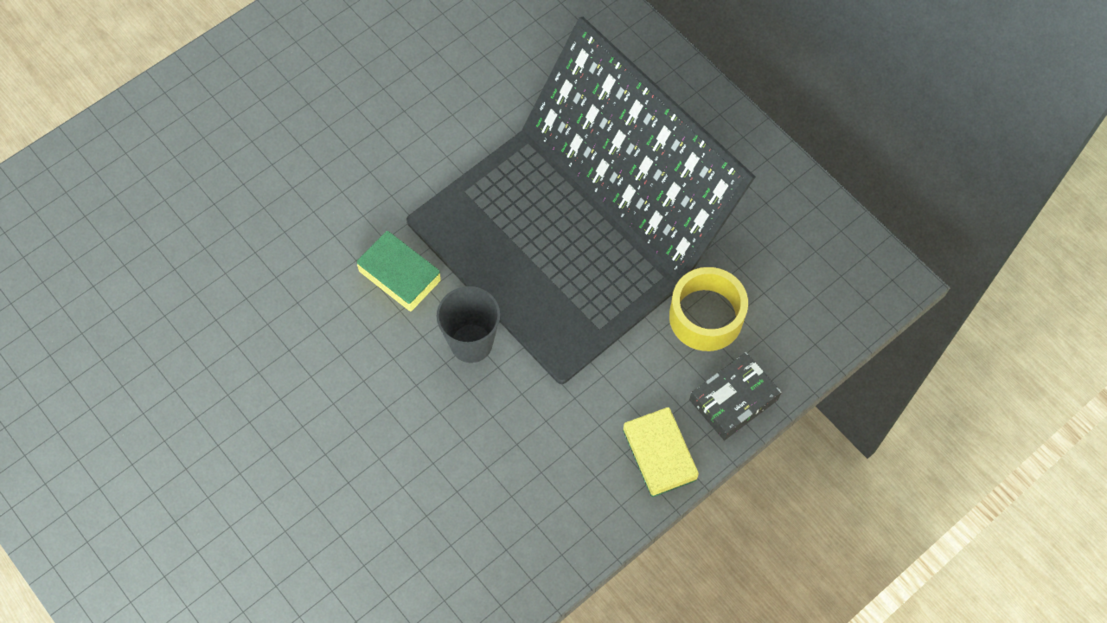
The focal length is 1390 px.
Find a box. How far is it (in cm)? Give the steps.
Position in the image: (735, 395)
Opposite edges: (705, 418), (764, 373)
Span in the image = √((764 - 705)² + (418 - 373)²) = 74 px
True span ≈ 9.4 cm
Distance from the camera = focal length × true span / span in the image = 1390 × 9.4 / 74 = 176.6 cm
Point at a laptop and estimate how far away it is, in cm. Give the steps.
Position in the image: (585, 208)
Opposite edges: (494, 298), (675, 102)
Span in the image = √((675 - 494)² + (298 - 102)²) = 267 px
True span ≈ 33.5 cm
Distance from the camera = focal length × true span / span in the image = 1390 × 33.5 / 267 = 174.4 cm
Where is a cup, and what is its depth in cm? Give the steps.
Position in the image: (469, 322)
Opposite edges: (468, 286), (468, 362)
Span in the image = 362 - 286 = 76 px
True span ≈ 9.2 cm
Distance from the camera = focal length × true span / span in the image = 1390 × 9.2 / 76 = 168.3 cm
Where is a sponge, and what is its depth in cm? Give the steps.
Position in the image: (660, 452)
Opposite edges: (644, 415), (676, 487)
Span in the image = √((676 - 644)² + (487 - 415)²) = 79 px
True span ≈ 9.6 cm
Distance from the camera = focal length × true span / span in the image = 1390 × 9.6 / 79 = 168.9 cm
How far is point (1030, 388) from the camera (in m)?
2.695
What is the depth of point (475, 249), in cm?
179.1
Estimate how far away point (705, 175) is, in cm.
169.5
